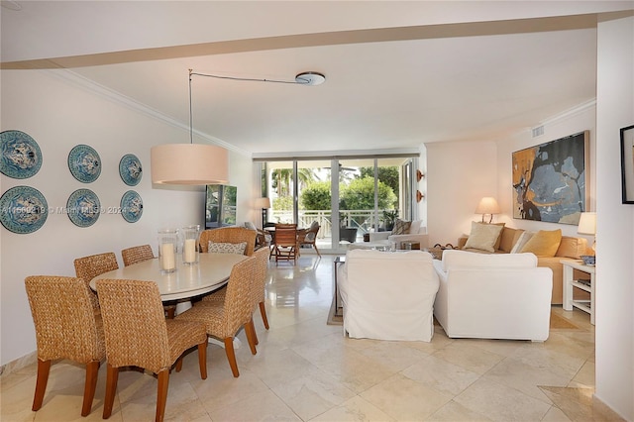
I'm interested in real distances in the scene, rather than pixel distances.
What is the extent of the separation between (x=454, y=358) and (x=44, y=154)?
3999 millimetres

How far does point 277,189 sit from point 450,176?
4337 mm

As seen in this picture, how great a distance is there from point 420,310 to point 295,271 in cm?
341

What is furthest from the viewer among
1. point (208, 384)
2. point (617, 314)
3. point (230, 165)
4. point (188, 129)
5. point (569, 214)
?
point (230, 165)

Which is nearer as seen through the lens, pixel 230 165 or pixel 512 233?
pixel 512 233

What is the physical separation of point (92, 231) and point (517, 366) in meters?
4.18

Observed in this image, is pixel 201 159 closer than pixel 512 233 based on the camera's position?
Yes

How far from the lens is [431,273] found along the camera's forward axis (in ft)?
9.47

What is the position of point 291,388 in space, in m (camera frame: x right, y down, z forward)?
(-0.18, 1.28, 2.25)

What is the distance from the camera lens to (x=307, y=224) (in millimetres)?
8664

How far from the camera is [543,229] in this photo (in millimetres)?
4941

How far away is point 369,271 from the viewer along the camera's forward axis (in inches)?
115

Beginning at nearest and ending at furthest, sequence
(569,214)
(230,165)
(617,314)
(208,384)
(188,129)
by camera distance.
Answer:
(617,314) → (208,384) → (569,214) → (188,129) → (230,165)

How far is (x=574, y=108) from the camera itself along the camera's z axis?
165 inches

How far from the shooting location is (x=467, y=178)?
6.65m

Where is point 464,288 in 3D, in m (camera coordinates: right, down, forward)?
(1.36, 0.72, 2.89)

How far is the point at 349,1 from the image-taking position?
1.56 m

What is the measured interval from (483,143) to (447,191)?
1.24 metres

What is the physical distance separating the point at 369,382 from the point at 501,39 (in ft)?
9.18

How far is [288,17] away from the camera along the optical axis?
168 centimetres

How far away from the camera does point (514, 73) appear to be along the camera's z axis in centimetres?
307

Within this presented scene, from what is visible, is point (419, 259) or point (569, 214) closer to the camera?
point (419, 259)

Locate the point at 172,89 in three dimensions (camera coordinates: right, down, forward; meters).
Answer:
(-1.59, -1.34, 3.45)
